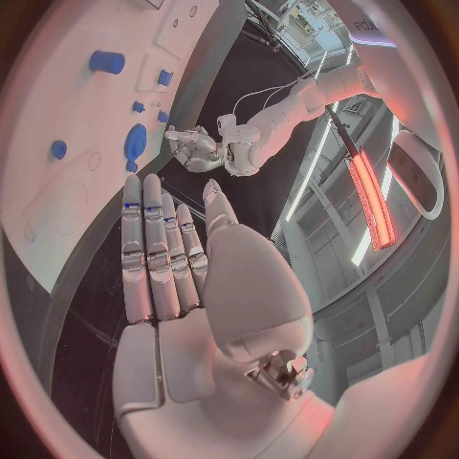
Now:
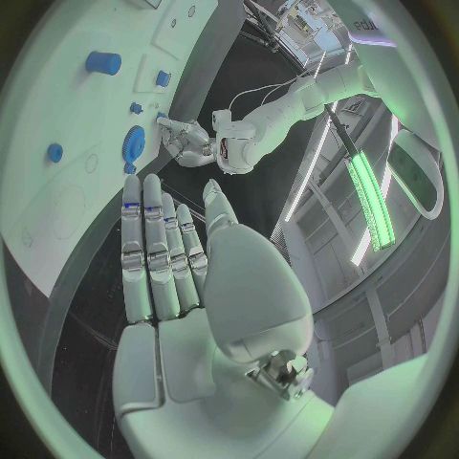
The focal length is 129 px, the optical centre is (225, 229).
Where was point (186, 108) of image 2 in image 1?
[188, 108]
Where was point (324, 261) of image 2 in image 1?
[325, 261]
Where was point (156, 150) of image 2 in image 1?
[157, 148]
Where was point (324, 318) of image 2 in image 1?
[324, 318]
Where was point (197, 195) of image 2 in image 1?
[197, 195]
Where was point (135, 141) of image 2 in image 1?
[137, 139]
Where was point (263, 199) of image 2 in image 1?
[264, 198]
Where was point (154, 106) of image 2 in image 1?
[156, 105]
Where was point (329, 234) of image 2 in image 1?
[329, 234]
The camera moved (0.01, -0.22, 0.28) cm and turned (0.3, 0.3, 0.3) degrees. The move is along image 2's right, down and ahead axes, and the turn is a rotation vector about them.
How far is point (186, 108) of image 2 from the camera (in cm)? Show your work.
Same point in image 1: (188, 108)
Lens distortion: too large to triangulate
Depth ≈ 40.1 cm
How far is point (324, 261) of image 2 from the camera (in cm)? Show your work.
Same point in image 1: (325, 261)
Lens distortion: too large to triangulate
Depth ≈ 227.3 cm
